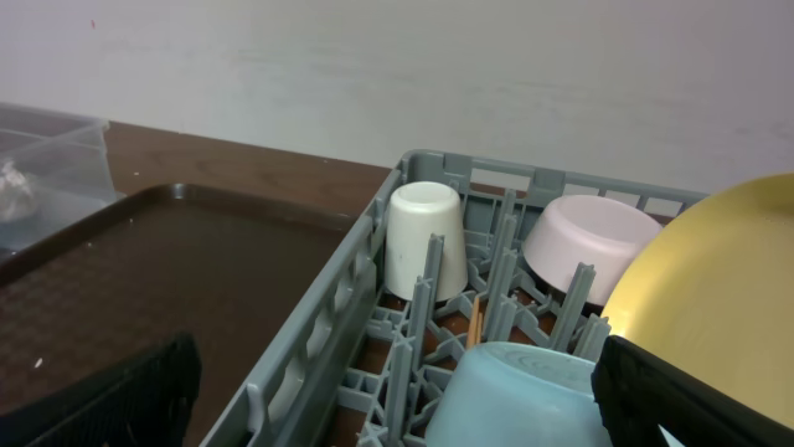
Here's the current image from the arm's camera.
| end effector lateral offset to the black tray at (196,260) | 8 inches left. |
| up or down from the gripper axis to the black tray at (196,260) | Down. |
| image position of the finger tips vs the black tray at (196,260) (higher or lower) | Lower. |
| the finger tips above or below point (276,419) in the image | Above. |
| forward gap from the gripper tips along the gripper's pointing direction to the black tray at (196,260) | 11 inches. |
